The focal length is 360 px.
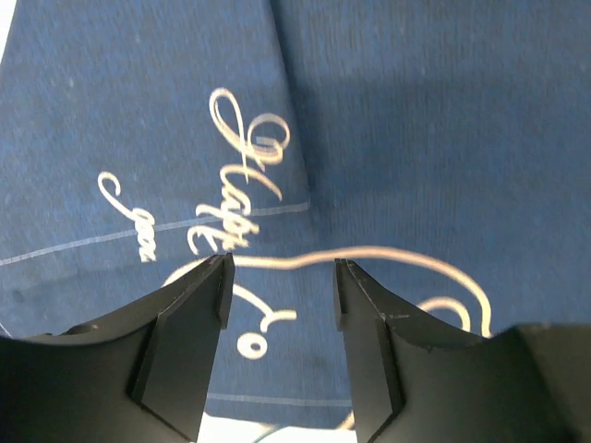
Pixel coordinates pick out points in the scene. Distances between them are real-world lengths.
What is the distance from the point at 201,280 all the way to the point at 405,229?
0.364 feet

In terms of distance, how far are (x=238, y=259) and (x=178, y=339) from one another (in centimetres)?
11.4

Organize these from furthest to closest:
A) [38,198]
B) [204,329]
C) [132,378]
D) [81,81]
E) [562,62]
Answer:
[38,198] → [81,81] → [562,62] → [204,329] → [132,378]

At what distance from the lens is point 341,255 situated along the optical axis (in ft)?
0.640

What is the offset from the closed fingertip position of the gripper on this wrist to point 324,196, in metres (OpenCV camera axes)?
(0.021, -0.031, 0.032)

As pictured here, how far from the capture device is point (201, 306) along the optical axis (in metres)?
0.113

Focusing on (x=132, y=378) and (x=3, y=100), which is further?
(x=3, y=100)

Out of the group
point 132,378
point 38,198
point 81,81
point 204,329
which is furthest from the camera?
point 38,198

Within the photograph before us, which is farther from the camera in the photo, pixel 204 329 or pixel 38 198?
pixel 38 198

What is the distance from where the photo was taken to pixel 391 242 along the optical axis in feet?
0.617

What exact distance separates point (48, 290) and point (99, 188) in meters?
0.092

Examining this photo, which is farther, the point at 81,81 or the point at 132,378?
the point at 81,81

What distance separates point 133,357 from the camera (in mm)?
68

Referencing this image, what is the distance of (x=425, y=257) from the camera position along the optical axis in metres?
0.190

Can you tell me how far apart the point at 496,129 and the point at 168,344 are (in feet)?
0.508

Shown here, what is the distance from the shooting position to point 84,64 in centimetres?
16.6

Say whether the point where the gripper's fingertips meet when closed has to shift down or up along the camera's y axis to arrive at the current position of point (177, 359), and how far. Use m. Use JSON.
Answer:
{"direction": "down", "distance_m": 0.017}

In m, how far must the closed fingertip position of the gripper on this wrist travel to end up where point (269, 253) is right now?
0.051

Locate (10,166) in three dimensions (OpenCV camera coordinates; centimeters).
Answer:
(-15.5, -3.2, 19.5)

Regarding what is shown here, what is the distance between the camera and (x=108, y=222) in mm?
201

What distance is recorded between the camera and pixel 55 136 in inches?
7.24

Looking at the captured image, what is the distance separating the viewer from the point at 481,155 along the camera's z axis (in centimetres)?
16.3

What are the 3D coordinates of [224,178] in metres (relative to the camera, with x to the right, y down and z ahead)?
(-0.035, -0.023, 0.179)

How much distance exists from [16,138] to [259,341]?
0.580 ft

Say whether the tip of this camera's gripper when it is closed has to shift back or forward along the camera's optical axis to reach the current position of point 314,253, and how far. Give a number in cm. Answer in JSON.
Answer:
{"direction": "forward", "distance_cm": 4.7}

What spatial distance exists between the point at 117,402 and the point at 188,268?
0.150 m

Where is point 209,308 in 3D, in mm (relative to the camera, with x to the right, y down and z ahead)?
(-29, 28, 122)
